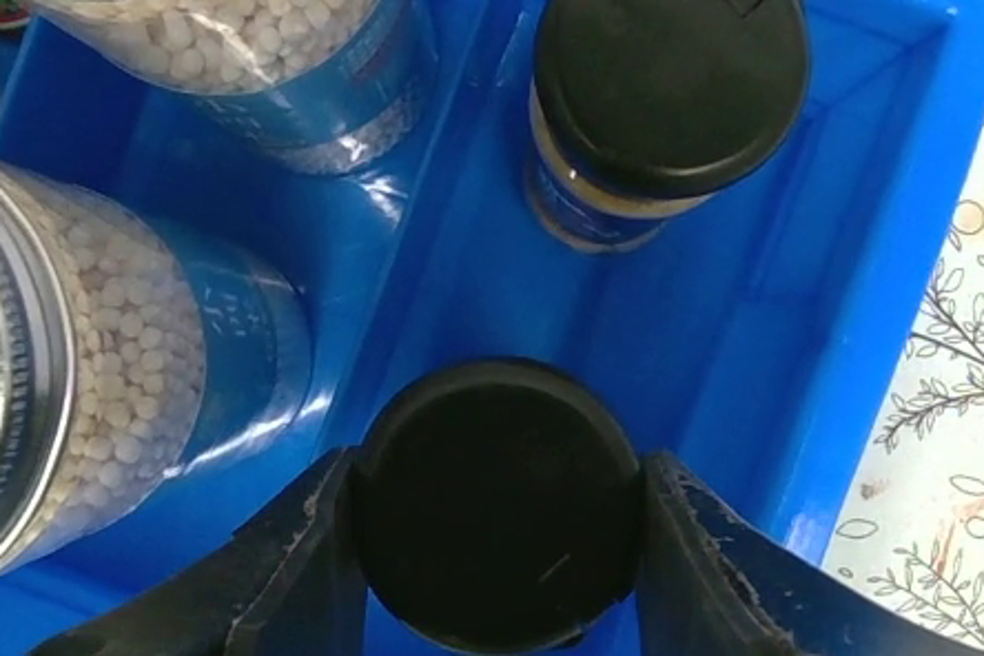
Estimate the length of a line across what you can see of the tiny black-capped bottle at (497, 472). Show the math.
Real size ≈ 4.0 cm
Edge pixels: (497, 360), (497, 654)
Size in the image = 654 − 360 = 294 px
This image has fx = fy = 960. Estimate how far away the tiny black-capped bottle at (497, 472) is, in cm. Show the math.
Depth = focal length × real size ÷ size in the image = 960 × 4.0 ÷ 294 = 13.1 cm
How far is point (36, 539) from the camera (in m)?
0.117
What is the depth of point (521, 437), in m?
0.129
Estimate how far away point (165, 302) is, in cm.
14.3
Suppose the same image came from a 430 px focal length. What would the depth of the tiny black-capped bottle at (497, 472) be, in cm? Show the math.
Depth = focal length × real size ÷ size in the image = 430 × 4.0 ÷ 294 = 5.9 cm
